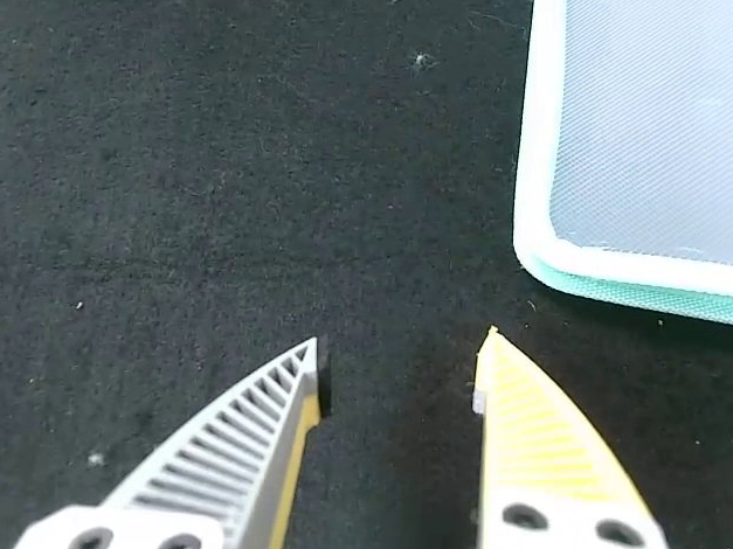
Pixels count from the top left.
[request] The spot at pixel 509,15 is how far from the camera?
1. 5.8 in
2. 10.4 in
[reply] 2
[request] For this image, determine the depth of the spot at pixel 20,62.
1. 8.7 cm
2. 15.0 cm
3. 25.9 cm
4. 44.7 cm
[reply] 3
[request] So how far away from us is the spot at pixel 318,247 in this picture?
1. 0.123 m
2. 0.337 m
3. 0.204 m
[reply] 3
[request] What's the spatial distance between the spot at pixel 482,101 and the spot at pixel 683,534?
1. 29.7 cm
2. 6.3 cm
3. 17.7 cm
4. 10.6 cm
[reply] 3
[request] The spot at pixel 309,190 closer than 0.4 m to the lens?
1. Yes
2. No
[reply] 1
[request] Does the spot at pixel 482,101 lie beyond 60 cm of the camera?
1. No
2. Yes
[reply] 1
